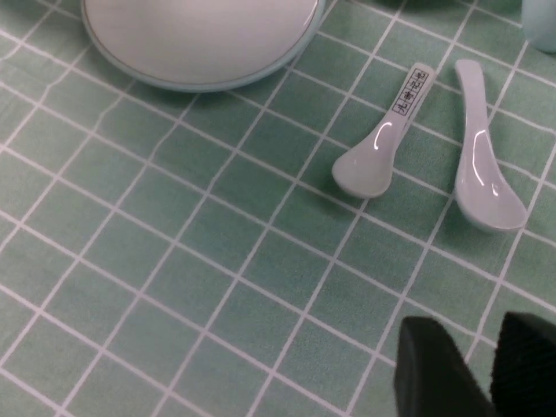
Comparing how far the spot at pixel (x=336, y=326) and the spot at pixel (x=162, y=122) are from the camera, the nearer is the spot at pixel (x=336, y=326).
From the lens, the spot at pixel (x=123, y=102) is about 38.5 centimetres away.
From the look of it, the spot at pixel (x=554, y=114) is 37.7 centimetres from the camera.
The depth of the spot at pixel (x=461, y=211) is 34.2 centimetres.
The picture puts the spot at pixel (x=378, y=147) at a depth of 35.8 centimetres.
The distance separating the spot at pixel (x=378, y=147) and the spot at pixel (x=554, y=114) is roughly 13.2 centimetres.
